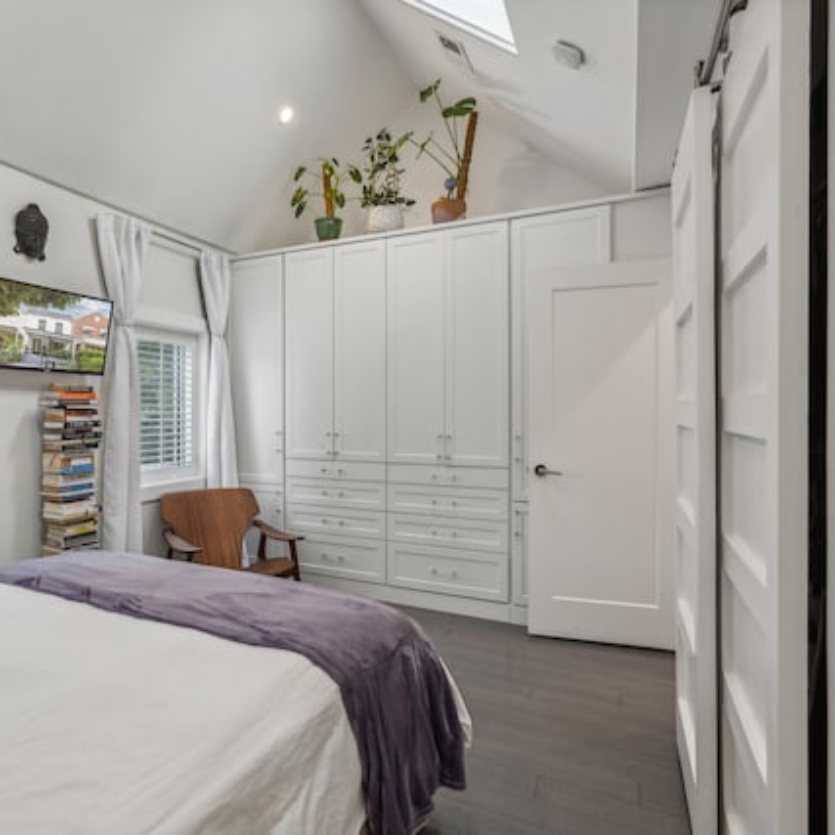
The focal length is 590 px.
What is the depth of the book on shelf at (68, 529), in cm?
334.8
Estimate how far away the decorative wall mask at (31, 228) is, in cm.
329.1
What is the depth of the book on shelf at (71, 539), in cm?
337.7
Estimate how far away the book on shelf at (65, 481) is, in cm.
334.2
